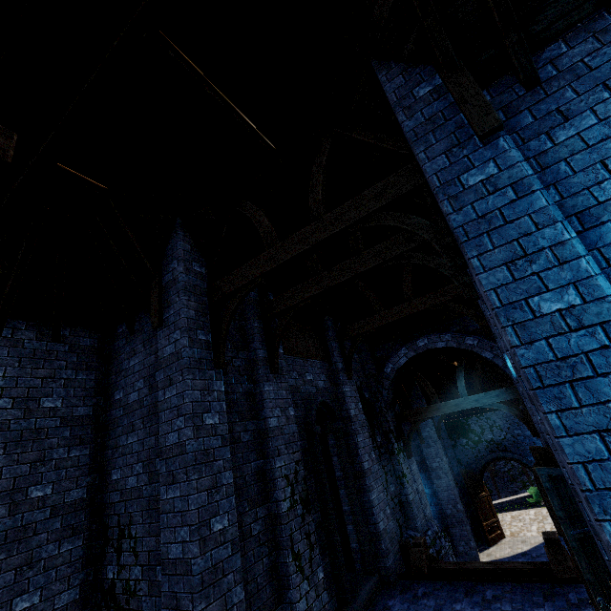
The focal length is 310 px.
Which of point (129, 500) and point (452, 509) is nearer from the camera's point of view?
point (129, 500)

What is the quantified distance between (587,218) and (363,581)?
8384mm

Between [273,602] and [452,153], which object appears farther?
[273,602]

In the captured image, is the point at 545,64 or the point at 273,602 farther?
the point at 273,602

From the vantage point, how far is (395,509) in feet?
32.7

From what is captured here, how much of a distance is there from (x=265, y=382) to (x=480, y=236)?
5.03 m

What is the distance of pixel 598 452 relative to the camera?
7.41ft

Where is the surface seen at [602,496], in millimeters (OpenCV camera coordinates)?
(2135, 1374, 2193)

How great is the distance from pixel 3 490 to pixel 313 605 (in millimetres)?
5675

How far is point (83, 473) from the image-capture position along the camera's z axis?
6.11m

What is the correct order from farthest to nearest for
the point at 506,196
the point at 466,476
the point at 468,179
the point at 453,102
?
the point at 466,476, the point at 453,102, the point at 468,179, the point at 506,196

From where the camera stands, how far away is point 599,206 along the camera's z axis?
2.81m

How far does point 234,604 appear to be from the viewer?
427 cm

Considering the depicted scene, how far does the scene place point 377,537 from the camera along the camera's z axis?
26.6 feet

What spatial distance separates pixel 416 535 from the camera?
393 inches

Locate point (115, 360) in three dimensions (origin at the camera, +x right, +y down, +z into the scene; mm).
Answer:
(-4354, 1261, 7020)

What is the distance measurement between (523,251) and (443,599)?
26.5 ft

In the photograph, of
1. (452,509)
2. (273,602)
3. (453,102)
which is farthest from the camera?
(452,509)

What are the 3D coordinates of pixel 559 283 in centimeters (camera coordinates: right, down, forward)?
(217, -19, 261)

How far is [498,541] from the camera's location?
51.5 feet

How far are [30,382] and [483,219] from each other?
26.5ft

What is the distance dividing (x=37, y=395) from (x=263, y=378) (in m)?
4.38

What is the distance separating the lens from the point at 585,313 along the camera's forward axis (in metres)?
2.47
